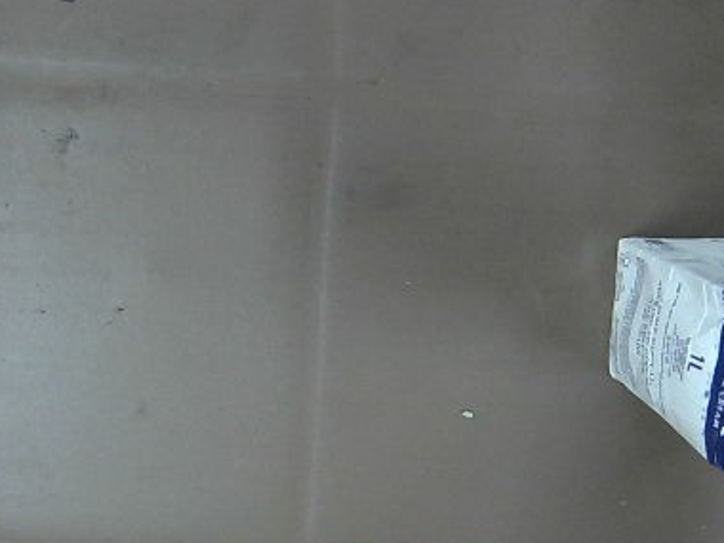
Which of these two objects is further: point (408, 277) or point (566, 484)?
point (566, 484)

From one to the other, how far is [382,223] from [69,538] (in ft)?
0.731

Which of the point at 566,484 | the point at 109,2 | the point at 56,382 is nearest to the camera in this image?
the point at 109,2

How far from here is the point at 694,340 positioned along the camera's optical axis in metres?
0.348

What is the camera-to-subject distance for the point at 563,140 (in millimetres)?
418

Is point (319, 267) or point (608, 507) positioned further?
point (608, 507)

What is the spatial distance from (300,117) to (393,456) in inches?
6.81

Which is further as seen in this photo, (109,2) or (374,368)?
(374,368)

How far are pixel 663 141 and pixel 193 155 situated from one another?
218 millimetres

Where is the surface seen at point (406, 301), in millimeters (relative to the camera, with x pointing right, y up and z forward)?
(21, -15, 427)

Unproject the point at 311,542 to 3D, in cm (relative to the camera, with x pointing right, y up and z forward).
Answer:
(-2.6, -13.9, 44.8)

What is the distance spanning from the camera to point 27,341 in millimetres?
413

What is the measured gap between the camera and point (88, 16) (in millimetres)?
388

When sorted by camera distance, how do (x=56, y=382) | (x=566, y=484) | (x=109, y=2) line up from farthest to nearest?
(x=566, y=484), (x=56, y=382), (x=109, y=2)

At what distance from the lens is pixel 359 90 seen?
0.406 meters

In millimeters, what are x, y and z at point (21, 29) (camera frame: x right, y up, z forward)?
(-150, 107, 387)

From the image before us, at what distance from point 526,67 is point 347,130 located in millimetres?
86

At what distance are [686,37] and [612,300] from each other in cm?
12.5

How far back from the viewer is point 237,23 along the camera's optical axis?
1.295ft

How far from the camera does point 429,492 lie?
0.448 m

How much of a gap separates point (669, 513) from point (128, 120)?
0.334 m

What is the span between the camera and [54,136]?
39.7cm

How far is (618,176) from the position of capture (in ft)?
1.392
